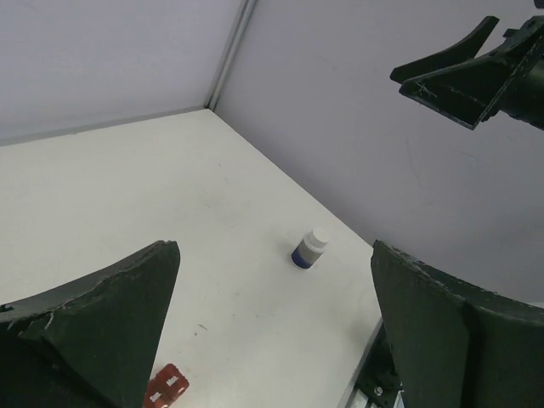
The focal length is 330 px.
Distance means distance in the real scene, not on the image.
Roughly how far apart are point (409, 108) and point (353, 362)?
0.542m

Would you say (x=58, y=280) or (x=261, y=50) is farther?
(x=261, y=50)

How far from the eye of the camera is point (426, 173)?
0.769m

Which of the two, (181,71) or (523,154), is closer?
(523,154)

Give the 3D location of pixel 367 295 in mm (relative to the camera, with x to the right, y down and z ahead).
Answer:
(207, 191, 721)

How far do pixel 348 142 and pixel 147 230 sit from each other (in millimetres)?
526

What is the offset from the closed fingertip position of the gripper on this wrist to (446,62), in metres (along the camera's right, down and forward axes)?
(0.205, -0.188, 0.238)

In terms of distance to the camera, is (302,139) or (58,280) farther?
(302,139)

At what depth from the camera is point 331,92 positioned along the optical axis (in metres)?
0.818

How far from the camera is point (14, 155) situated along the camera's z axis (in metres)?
0.571

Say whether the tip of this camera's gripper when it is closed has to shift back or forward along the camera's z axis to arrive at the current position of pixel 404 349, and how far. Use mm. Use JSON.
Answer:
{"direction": "back", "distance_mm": 40}

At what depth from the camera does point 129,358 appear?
10.4 centimetres

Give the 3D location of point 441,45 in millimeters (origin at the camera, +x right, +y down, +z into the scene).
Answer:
(341, -326, 664)

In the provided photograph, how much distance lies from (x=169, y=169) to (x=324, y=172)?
40.8cm

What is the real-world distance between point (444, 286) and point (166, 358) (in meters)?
0.452

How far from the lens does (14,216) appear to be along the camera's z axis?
0.498m

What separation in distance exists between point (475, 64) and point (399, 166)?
50.5 cm

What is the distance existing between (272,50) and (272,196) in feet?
1.253

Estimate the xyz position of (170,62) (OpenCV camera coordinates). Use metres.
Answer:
(-0.240, -0.341, 0.779)

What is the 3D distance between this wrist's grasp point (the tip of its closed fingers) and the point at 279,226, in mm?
600

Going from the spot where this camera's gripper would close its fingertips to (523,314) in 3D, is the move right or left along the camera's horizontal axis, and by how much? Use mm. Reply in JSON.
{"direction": "right", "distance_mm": 53}

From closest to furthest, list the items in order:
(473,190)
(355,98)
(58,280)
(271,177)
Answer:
(58,280)
(473,190)
(355,98)
(271,177)

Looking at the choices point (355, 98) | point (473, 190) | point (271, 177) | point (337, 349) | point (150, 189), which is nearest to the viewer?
point (337, 349)

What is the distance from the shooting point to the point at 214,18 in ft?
2.599

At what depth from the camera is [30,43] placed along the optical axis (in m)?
0.522

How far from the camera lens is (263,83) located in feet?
2.975

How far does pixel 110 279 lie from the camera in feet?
0.316
